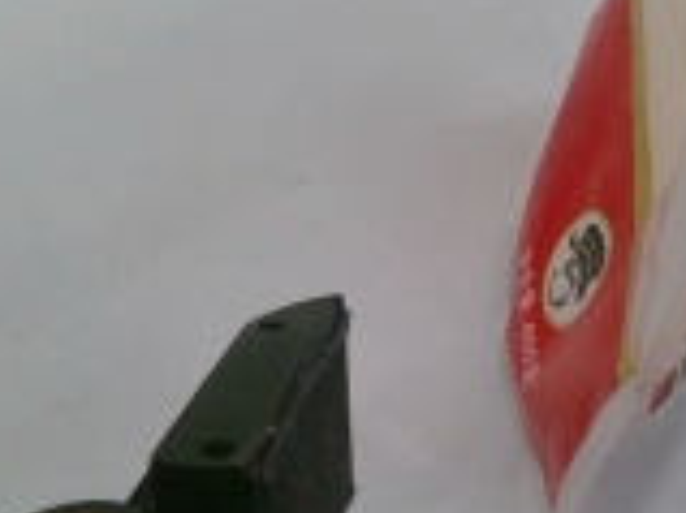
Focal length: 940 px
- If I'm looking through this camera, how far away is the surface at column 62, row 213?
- Roughly 216 mm.
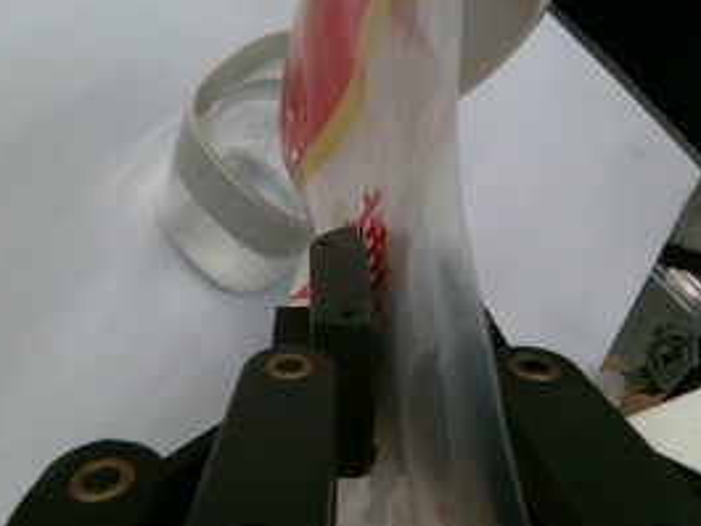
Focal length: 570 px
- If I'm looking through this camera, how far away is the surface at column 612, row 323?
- Roughly 389 mm.
